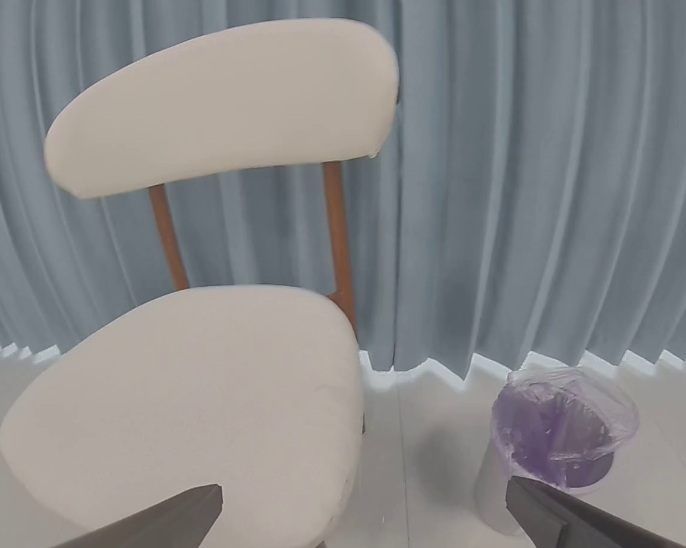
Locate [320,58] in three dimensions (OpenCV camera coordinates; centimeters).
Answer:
(-2.6, -23.6, 30.9)

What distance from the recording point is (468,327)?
75.0 centimetres

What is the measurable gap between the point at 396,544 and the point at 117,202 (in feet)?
3.384

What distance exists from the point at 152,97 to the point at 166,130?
0.177ft

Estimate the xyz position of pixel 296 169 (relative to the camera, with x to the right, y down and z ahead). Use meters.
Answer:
(-0.101, -0.229, 0.668)

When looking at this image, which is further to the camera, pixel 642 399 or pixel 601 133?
pixel 642 399

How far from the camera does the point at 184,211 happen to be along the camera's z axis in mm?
736

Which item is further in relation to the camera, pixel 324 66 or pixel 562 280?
pixel 562 280

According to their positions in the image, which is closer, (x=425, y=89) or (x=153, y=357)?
(x=153, y=357)

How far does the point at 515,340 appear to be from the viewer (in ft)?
2.619

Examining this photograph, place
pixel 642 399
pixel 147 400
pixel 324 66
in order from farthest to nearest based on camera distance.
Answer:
pixel 642 399 → pixel 324 66 → pixel 147 400

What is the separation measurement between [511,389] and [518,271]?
38.3 centimetres

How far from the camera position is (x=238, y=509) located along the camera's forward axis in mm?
166

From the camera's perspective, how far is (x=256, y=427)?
229mm

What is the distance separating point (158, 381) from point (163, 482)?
129mm

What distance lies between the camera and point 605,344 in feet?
2.589

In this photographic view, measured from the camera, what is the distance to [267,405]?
24.9cm

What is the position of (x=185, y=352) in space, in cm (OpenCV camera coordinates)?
(-18.6, 8.6, 33.0)

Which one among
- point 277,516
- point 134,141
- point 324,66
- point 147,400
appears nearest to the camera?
point 277,516

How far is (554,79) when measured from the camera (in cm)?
55.5

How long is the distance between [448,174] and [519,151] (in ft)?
0.616

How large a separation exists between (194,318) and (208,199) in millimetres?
432

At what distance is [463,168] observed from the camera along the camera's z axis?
678 mm
